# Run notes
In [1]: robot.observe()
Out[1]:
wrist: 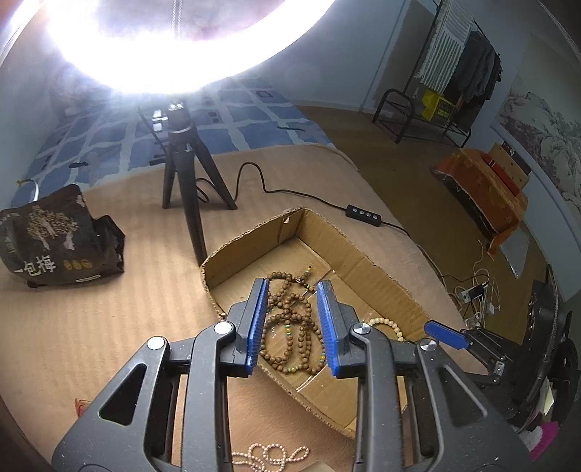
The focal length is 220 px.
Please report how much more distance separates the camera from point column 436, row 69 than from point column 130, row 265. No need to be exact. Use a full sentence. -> Behind point column 130, row 265, at a greater camera distance, sits point column 436, row 69, by 88 cm.
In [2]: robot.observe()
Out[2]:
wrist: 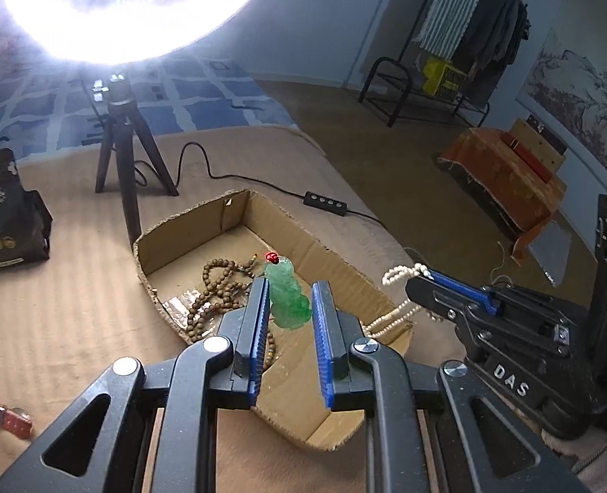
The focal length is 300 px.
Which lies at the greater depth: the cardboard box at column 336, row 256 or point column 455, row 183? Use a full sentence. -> Measured from the camera, the farther of the cardboard box at column 336, row 256 and point column 455, row 183 is point column 455, row 183.
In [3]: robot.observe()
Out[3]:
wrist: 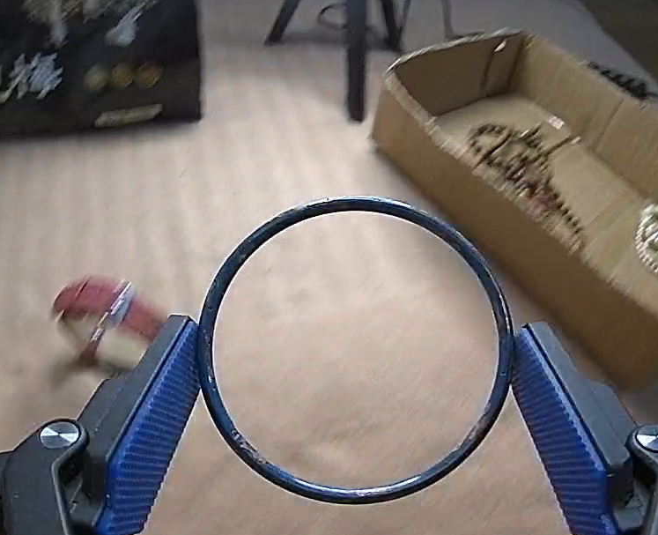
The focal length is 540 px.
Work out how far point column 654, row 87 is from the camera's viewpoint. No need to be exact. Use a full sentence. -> The distance between the camera and point column 654, row 87 comes out to 50 cm.
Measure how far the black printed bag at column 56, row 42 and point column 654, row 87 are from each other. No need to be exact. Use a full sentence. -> In the real scene, the black printed bag at column 56, row 42 and point column 654, row 87 are separated by 59 cm, point to point.
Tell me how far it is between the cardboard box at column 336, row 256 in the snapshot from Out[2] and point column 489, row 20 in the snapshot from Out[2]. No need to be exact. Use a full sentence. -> Measured in 3D, the distance from the cardboard box at column 336, row 256 in the snapshot from Out[2] to point column 489, row 20 in the snapshot from Out[2] is 220 cm.
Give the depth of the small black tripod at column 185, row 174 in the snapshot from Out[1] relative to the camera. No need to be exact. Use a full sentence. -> The distance from the camera to the small black tripod at column 185, row 174 in the snapshot from Out[1] is 22 cm.
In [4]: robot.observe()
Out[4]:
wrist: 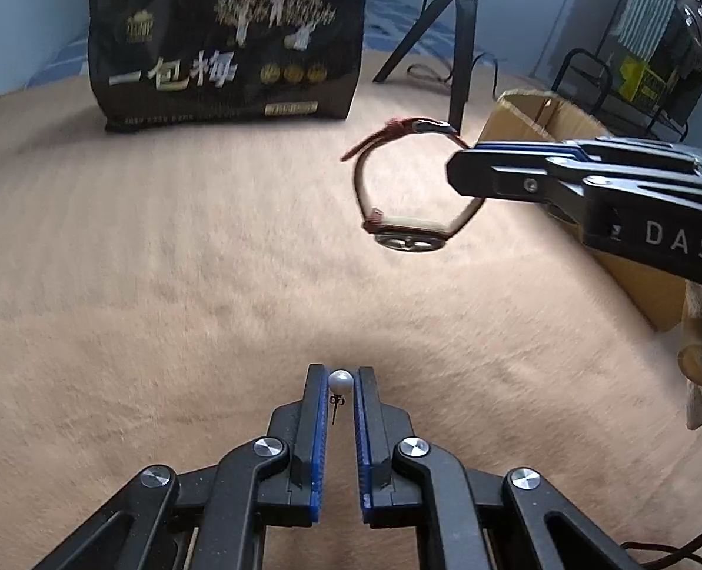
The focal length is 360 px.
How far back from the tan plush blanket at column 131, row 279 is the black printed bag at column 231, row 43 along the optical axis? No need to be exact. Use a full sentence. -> The black printed bag at column 231, row 43 is more remote from the camera than the tan plush blanket at column 131, row 279 by 6 cm.
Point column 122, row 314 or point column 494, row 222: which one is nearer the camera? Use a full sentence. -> Of point column 122, row 314 and point column 494, row 222, the one in front from the camera's view is point column 122, row 314.
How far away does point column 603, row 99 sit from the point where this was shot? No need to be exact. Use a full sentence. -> The depth of point column 603, row 99 is 130 cm.
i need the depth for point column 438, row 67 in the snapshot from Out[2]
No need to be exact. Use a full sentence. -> The estimated depth of point column 438, row 67 in the snapshot from Out[2] from the camera is 160 cm.
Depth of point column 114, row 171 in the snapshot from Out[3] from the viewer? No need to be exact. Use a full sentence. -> Point column 114, row 171 in the snapshot from Out[3] appears at a camera distance of 35 cm.
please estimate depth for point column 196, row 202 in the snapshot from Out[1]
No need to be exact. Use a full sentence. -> From the lens, point column 196, row 202 in the snapshot from Out[1] is about 24 cm away.
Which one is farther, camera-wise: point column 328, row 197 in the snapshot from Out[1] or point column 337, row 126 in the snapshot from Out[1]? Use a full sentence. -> Seen from the camera, of point column 328, row 197 in the snapshot from Out[1] and point column 337, row 126 in the snapshot from Out[1] the further one is point column 337, row 126 in the snapshot from Out[1].
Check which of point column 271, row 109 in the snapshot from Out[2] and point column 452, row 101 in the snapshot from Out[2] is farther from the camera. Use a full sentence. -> Of point column 271, row 109 in the snapshot from Out[2] and point column 452, row 101 in the snapshot from Out[2], the one farther from the camera is point column 452, row 101 in the snapshot from Out[2].
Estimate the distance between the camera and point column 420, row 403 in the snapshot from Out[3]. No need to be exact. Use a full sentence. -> The range from the camera to point column 420, row 403 in the snapshot from Out[3] is 27 cm.
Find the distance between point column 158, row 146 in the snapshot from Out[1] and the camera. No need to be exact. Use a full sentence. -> The camera depth at point column 158, row 146 in the snapshot from Out[1] is 43 cm.
